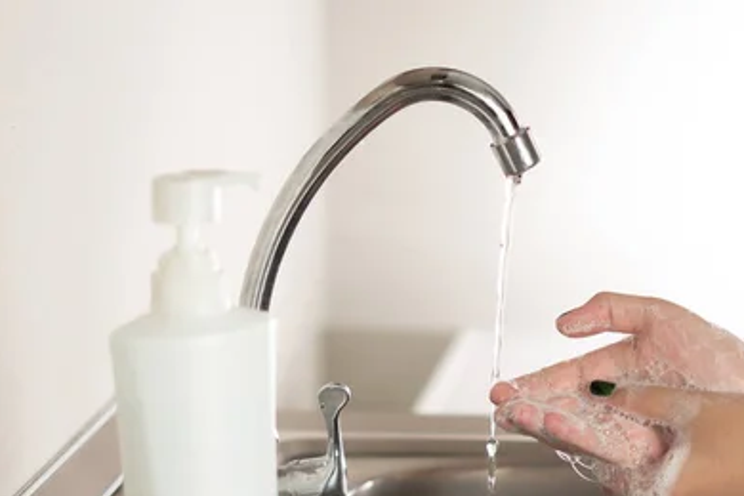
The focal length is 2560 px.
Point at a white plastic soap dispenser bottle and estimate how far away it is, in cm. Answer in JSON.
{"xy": [199, 453], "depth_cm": 108.2}
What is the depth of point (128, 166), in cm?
143.1
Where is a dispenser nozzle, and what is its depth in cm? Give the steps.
Location: (193, 199)
Opposite edges: (153, 216), (256, 174)
Apparent size = sqrt((256 - 153)^2 + (216 - 174)^2) = 111 px
Physical size ≈ 4.6 cm
Distance from the camera = focal length * physical size / apparent size = 2560 * 4.6 / 111 = 106.1 cm
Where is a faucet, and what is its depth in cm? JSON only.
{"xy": [300, 193], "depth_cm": 125.5}
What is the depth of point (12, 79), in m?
1.243
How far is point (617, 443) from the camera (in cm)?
114.4
